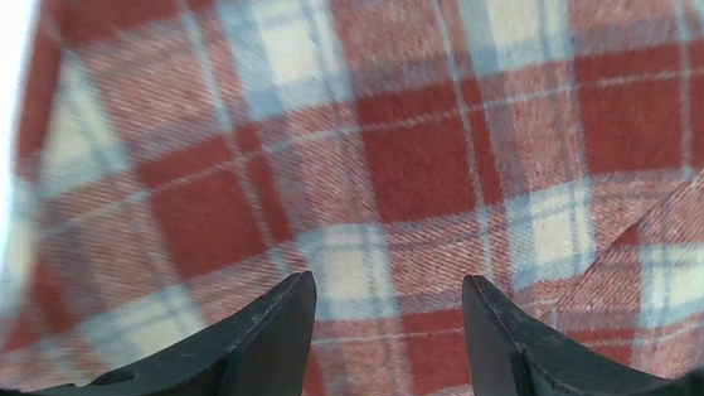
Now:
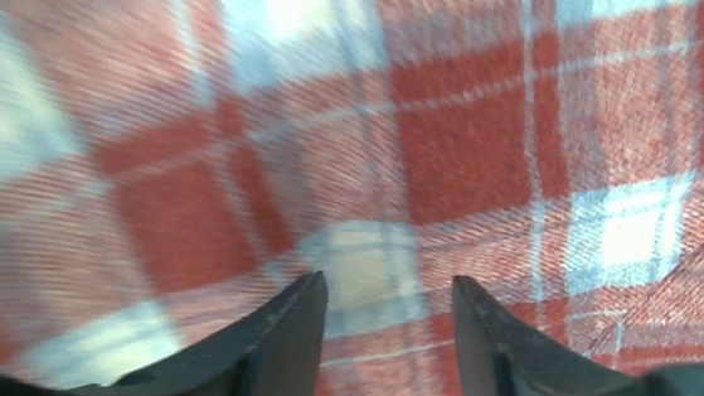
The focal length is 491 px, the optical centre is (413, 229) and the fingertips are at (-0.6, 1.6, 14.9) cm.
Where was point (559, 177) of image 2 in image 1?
[495, 188]
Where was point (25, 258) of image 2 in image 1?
[84, 248]
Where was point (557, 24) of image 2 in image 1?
[475, 74]
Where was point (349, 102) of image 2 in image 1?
[331, 125]
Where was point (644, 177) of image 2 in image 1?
[551, 183]
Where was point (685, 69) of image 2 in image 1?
[570, 105]
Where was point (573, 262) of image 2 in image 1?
[516, 264]
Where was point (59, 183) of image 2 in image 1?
[113, 191]
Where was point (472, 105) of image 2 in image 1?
[416, 129]
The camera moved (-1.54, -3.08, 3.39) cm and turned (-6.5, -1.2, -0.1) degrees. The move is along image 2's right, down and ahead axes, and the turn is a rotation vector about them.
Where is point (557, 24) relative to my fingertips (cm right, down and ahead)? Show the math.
Match in image 1: (475, 74)
Lens distortion: small
Corrected for the turn = (475, 74) rotated by (6.5, 1.2, 0.1) degrees = (489, 10)
Parallax in x = 489 − 557 = -68 px
Pixels from centre = 489 − 413 = 76 px
Depth = (focal length × move right − pixels from centre × move ahead) / parallax = (491 × (-1.54) − 76 × 3.39) / (-68) = (-756.14 − 257.64) / (-68) = -1013.78 / (-68) = 14.9 cm
Right of the camera = (x − centre x) × depth / focal length = (557 − 413) × 14.9 / 491 = 4.4 cm
Down from the camera = (y − centre y) × depth / focal length = (24 − 229) × 14.9 / 491 = -6.2 cm
From the fingertips = (right, down, depth) − fingertips = (4.4, -6.2, 14.9) − (-0.6, 1.6, 14.9) = (5.0, -7.8, 0.0) cm
If I closed now, would that point be between the fingertips? no
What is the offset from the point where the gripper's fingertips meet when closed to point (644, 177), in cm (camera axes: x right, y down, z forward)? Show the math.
Match in image 1: (551, 183)
Lens distortion: small
Corrected for the turn = (551, 183) rotated by (6.5, 1.2, 0.1) degrees = (565, 126)
Parallax in x = 565 − 644 = -79 px
Pixels from centre = 565 − 413 = 152 px
Depth = (focal length × move right − pixels from centre × move ahead) / parallax = (491 × (-1.54) − 152 × 3.39) / (-79) = (-756.14 − 515.28) / (-79) = -1271.42 / (-79) = 16.1 cm
Right of the camera = (x − centre x) × depth / focal length = (644 − 413) × 16.1 / 491 = 7.6 cm
Down from the camera = (y − centre y) × depth / focal length = (177 − 229) × 16.1 / 491 = -1.7 cm
From the fingertips = (right, down, depth) − fingertips = (7.6, -1.7, 16.1) − (-0.6, 1.6, 14.9) = (8.2, -3.3, 1.2) cm
If I closed now, would that point be between the fingertips? no
